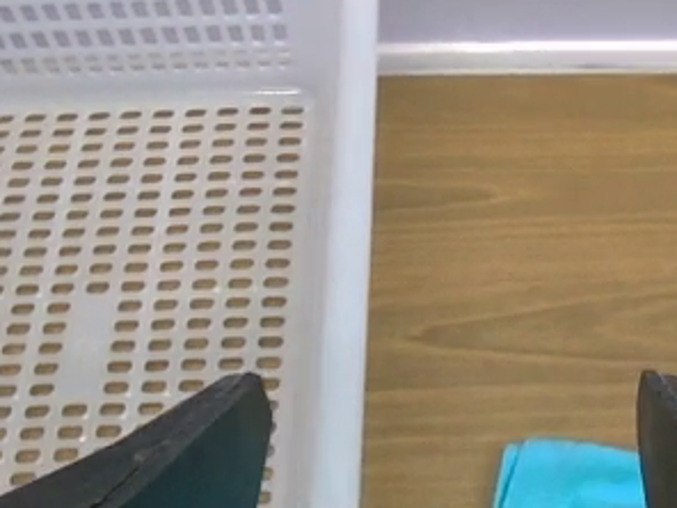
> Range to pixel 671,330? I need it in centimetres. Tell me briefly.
It's about 36.7 cm away.
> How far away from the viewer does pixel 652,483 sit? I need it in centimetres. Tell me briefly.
It's roughly 13.1 cm from the lens.
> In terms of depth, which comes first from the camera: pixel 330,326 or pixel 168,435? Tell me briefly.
pixel 168,435
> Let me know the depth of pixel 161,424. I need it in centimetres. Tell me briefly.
Looks like 12.3 cm.
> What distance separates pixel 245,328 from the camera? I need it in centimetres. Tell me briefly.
I'd estimate 39.3 cm.
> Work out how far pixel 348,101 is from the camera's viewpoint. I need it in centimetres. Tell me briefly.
Approximately 31.9 cm.
